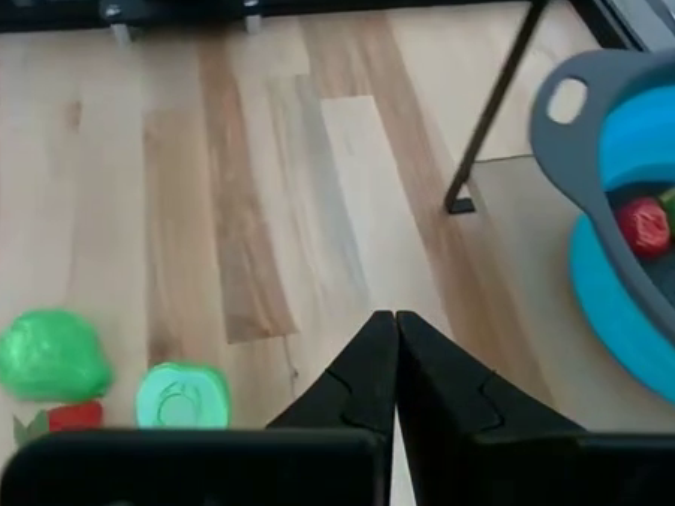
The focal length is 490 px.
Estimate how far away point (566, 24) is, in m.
0.458
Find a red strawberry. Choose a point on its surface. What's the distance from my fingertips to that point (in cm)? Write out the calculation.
Where the fingertips would meet: pixel (397, 332), depth ≈ 10.9 cm
Red strawberry: pixel (639, 216), depth ≈ 25.3 cm
Ahead = object depth − fingertip depth = 25.3 − 10.9 = 14.4 cm
Right of the fingertips ≈ 14.0 cm
Down from the fingertips ≈ -3.6 cm
Distance = √(ahead² + right² + down²) = √(14.4² + 14.0² + (-3.6)²) = 20.4 cm
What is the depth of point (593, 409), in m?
0.232
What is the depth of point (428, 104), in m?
0.391
